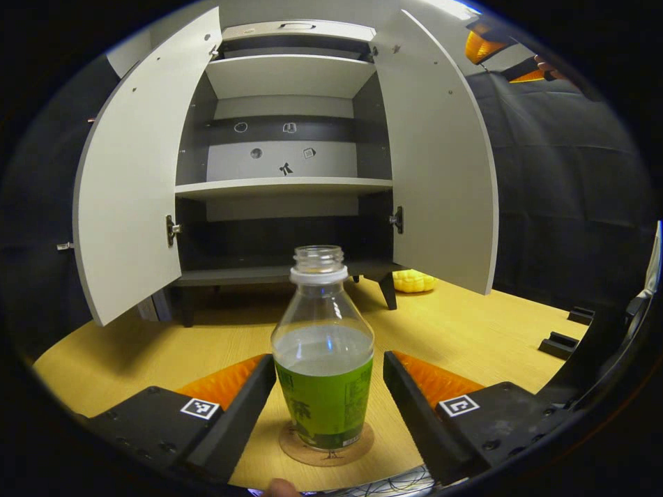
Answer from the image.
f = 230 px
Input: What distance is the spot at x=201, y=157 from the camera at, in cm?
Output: 52.4 cm
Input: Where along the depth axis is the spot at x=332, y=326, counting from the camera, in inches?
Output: 4.8 in
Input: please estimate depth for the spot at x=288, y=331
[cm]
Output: 12.4 cm
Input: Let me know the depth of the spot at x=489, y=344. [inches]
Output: 12.5 in
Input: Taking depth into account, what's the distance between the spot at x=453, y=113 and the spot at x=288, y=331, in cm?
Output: 38.8 cm
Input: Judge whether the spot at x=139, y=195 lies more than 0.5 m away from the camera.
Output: No
